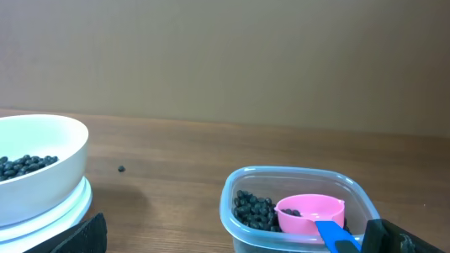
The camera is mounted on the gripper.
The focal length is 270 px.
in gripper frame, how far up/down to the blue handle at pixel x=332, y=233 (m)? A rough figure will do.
0.11 m down
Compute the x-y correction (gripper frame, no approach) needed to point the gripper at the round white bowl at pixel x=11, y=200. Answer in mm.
211 mm left / 90 mm down
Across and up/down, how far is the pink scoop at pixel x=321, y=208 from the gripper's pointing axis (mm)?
97 mm right / 148 mm down
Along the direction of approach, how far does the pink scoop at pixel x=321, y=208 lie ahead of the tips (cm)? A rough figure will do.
19 cm
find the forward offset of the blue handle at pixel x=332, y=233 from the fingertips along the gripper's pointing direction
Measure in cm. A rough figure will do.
11 cm
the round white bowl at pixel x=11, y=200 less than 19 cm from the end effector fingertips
Nope
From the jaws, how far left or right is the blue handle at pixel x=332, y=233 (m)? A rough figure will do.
0.08 m right
